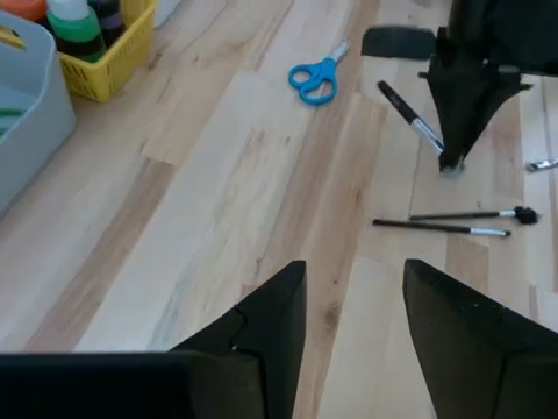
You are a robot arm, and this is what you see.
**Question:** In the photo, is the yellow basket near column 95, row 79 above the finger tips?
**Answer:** yes

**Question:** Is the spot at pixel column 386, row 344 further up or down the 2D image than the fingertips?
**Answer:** down

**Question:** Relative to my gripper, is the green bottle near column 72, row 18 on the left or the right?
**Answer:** left

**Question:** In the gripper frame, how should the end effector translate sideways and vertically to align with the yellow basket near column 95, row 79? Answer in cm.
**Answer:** left: 20.8 centimetres, up: 5.4 centimetres

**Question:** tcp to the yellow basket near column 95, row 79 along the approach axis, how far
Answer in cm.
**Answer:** 24.1 centimetres

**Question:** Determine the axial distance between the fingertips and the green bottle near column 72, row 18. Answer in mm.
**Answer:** 224 millimetres

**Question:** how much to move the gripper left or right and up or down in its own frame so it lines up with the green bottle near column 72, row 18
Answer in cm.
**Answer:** left: 20.7 centimetres, up: 9.9 centimetres

